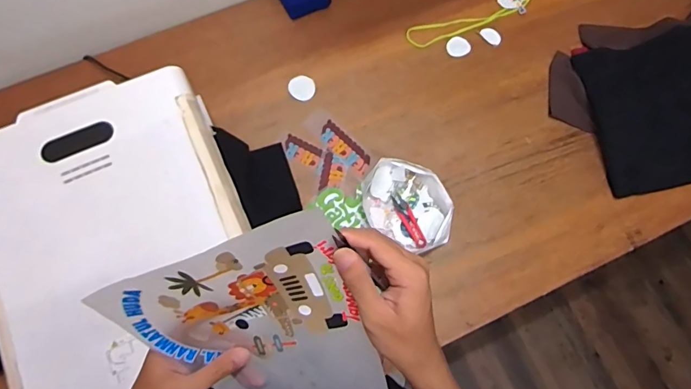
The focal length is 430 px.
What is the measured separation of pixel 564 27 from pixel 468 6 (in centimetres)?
23.3

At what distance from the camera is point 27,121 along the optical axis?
0.745 meters

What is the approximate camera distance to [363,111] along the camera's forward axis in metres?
0.961

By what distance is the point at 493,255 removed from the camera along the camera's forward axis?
87.2cm

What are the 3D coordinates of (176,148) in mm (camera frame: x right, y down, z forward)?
(-290, -79, 737)

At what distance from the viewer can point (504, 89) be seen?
0.991 metres

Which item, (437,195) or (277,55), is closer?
(437,195)

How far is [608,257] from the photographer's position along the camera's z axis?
873 mm

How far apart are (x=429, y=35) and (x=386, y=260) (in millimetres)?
844

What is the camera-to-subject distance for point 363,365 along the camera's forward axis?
379 millimetres

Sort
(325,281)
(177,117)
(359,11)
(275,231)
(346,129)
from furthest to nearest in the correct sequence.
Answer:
(359,11) → (346,129) → (177,117) → (325,281) → (275,231)

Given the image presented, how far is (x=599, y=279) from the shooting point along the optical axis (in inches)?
63.03

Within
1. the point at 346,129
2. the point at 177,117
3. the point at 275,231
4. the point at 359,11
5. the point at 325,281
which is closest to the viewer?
the point at 275,231

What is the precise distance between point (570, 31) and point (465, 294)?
27.11 inches

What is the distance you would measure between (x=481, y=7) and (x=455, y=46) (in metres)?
0.137

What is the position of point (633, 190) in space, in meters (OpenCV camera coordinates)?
(0.595, -0.008, 0.899)

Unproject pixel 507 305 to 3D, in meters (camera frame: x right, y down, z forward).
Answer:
(0.314, 0.214, 0.840)

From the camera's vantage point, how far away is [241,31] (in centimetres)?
102.9

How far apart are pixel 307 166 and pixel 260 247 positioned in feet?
2.000

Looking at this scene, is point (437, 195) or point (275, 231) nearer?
point (275, 231)

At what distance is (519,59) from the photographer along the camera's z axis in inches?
39.83

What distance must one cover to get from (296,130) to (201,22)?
37.4 centimetres

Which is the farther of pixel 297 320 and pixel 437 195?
pixel 437 195
